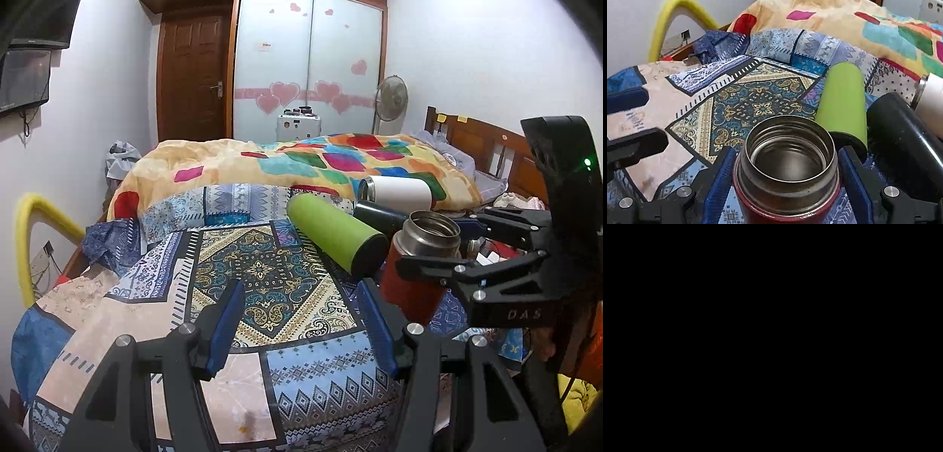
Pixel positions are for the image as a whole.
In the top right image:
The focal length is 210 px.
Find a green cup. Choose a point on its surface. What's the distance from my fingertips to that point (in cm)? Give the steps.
Where the fingertips would meet: at (787, 157), depth ≈ 12.9 cm
Green cup: at (844, 105), depth ≈ 22.6 cm
Forward = object depth - fingertip depth = 22.6 - 12.9 = 9.7 cm
Right of the fingertips ≈ 6.4 cm
Down from the fingertips ≈ -3.0 cm
Straight-line distance = √(forward² + right² + down²) = √(9.7² + 6.4² + (-3.0)²) = 12.0 cm
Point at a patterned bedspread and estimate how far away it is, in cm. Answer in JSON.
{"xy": [738, 109], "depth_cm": 31.0}
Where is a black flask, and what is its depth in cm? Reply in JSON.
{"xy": [924, 149], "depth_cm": 17.7}
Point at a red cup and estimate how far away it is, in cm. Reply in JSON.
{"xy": [788, 200], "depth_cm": 8.7}
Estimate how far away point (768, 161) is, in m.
0.111
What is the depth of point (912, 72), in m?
0.478
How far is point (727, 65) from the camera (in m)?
0.411
